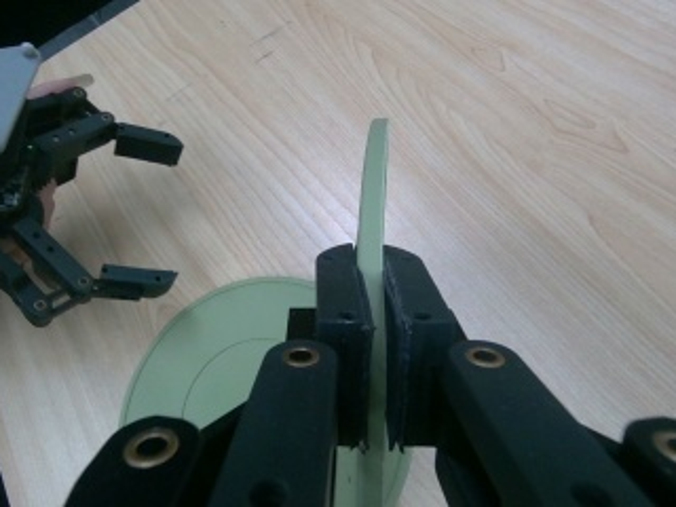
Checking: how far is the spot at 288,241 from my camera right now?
~0.294 meters
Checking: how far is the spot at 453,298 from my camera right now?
~0.259 meters
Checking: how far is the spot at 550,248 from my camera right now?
~0.262 meters
